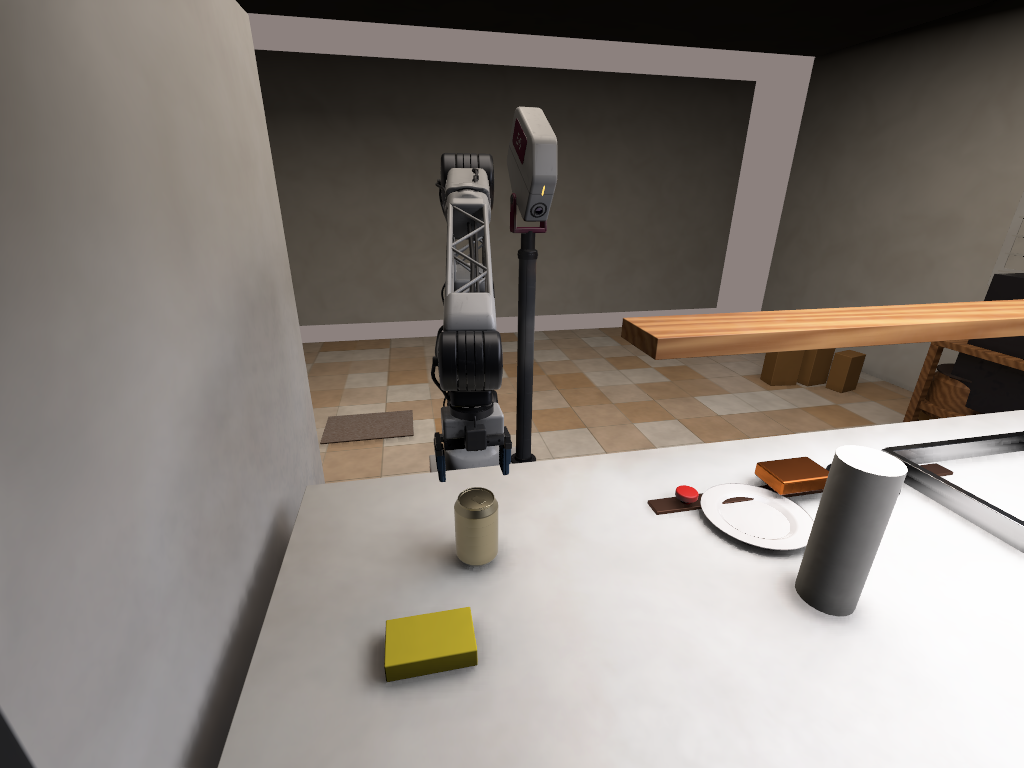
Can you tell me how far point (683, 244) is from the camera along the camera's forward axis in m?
6.397

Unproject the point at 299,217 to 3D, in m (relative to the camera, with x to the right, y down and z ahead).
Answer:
(-2.368, -1.856, 5.318)

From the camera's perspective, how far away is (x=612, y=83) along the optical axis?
17.971 feet

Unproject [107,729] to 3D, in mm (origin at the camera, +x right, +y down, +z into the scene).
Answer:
(-416, 355, 491)

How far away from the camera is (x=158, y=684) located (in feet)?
1.924

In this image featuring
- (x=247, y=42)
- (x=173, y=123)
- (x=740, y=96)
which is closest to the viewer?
(x=173, y=123)

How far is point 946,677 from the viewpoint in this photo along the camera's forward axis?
687mm

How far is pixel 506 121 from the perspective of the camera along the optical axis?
17.698 feet

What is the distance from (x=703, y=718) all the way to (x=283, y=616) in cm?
64.2

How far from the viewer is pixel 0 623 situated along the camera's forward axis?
1.240ft

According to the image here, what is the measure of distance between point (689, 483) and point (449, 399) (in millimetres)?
683

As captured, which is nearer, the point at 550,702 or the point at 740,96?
the point at 550,702

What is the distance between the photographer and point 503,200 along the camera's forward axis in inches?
224.60

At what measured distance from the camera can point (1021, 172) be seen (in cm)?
323.2

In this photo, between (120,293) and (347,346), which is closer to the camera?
(120,293)

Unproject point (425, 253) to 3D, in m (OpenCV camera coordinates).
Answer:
(-1.041, -1.571, 5.744)

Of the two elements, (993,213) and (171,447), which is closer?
(171,447)

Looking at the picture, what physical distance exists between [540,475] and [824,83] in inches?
219.76

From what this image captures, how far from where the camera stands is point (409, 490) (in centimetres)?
109.6

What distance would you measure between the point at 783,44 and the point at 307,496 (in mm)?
5522

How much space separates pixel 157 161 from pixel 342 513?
696mm

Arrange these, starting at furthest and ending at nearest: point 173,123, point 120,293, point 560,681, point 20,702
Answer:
point 173,123 > point 560,681 > point 120,293 > point 20,702

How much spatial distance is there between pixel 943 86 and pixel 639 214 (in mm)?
2977
